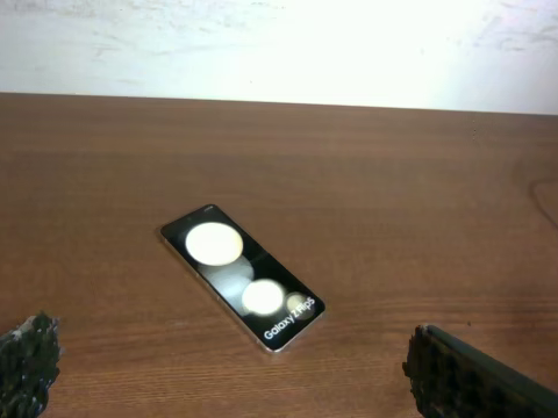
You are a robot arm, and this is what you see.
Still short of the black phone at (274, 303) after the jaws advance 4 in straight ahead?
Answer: yes
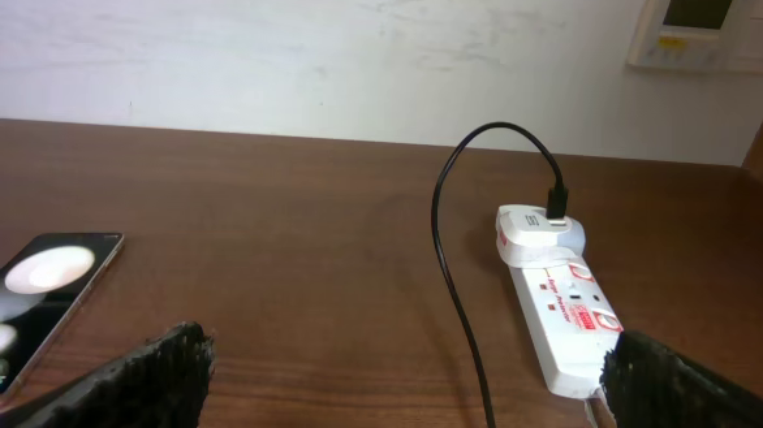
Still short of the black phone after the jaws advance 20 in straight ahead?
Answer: no
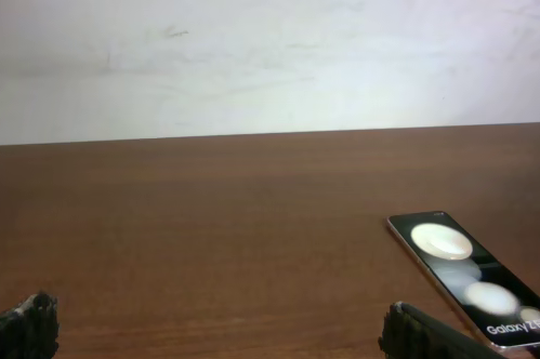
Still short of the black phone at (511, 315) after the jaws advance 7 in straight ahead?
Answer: no
